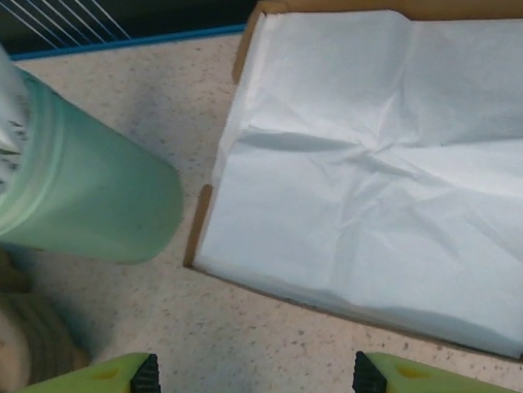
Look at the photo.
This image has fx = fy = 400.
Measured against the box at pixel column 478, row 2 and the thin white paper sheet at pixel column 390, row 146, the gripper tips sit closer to the thin white paper sheet.
